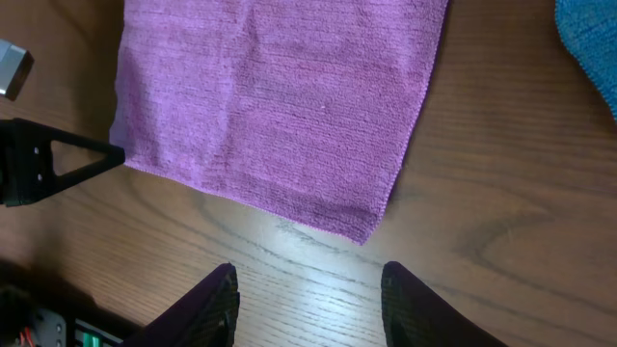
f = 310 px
Which way should the end effector shift to line up with the blue cloth @ (585, 17), left or right? Answer in JSON. -> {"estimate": "right"}
Which way should the end effector shift to line up with the purple cloth @ (271, 87), left or right? Answer in JSON. -> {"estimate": "left"}
How far forward of the tool tip is the purple cloth @ (271, 87), along the tool axis (centimeters)? Roughly is fine. Answer in JSON. -> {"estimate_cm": 19}
Robot self-check: advance 20 cm in gripper direction; still short of the blue cloth @ (585, 17)? Answer in JSON. -> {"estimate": false}
tell me up or down in the wrist image to point at the purple cloth @ (271, 87)
Answer in JSON. -> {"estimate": "up"}
To aim straight at the blue cloth @ (585, 17), how far up or down in the gripper frame should the gripper travel (centimeters)? Roughly is fine. Answer in JSON. Use signs: + is down. -> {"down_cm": -8}
